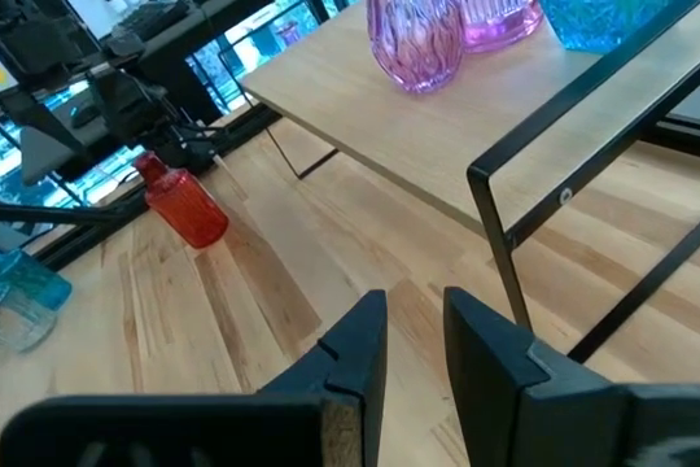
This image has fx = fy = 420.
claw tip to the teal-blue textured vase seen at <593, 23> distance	19.9 cm.
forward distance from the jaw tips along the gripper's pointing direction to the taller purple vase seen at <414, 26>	17.3 cm.
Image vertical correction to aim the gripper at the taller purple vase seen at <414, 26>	Up.
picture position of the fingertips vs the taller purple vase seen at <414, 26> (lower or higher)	Lower.
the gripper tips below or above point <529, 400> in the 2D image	Above.
